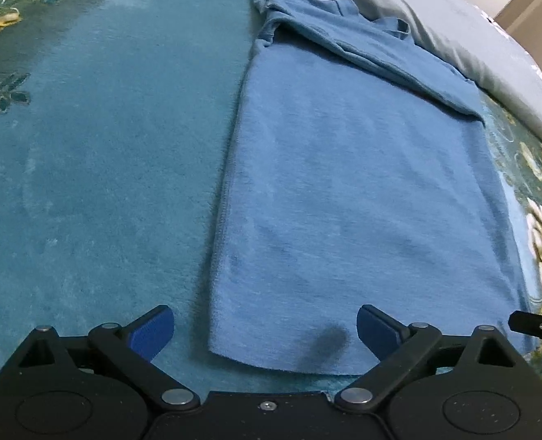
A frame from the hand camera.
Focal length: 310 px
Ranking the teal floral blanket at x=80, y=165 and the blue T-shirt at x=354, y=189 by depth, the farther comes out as the blue T-shirt.
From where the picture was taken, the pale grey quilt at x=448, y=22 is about 44.1 cm away.
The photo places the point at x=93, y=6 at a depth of 23.8 cm.
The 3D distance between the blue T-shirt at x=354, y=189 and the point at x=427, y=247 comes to 7.5 cm.
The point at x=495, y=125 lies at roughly 38.6 cm from the camera.
